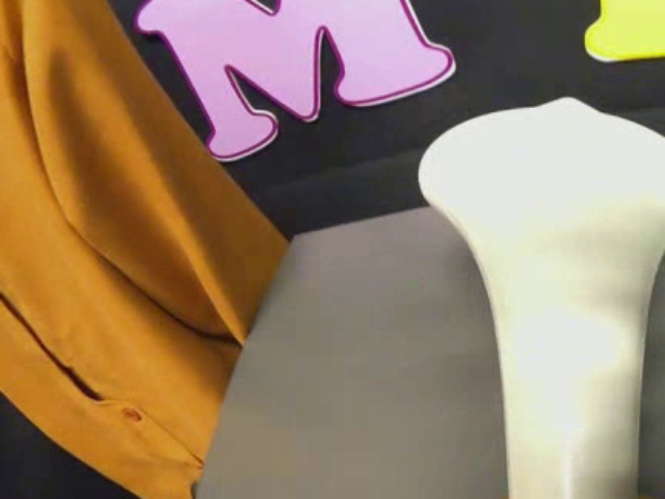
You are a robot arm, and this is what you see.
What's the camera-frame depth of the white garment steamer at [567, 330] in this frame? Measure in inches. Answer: 4.9 inches.
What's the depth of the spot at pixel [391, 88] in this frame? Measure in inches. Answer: 24.0 inches.
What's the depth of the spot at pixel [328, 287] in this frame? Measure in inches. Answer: 12.5 inches.
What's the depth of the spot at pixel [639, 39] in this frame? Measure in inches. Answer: 18.4 inches.
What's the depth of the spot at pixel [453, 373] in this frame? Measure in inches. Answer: 8.7 inches.
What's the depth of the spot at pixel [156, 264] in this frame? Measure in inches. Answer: 11.0 inches.
